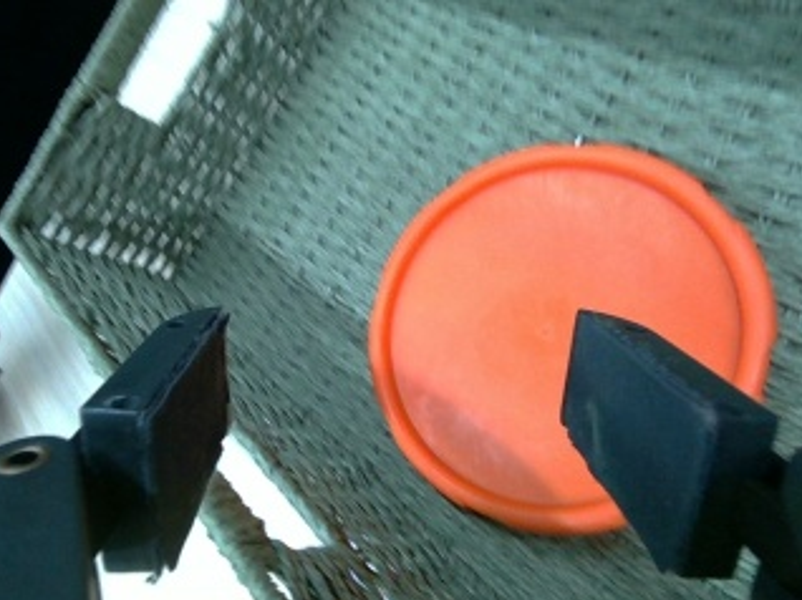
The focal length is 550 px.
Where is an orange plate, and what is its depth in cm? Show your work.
Location: (576, 228)
Endpoints: (416, 466), (708, 196)
Size in the image = √((708 - 416)² + (466 - 196)²) = 398 px
Real size ≈ 14.9 cm
Distance from the camera = focal length × real size / size in the image = 550 × 14.9 / 398 = 20.6 cm
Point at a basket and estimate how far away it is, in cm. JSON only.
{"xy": [238, 207], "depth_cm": 35.1}
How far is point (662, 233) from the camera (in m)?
0.20
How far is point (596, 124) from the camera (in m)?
0.24
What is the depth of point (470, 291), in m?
0.24
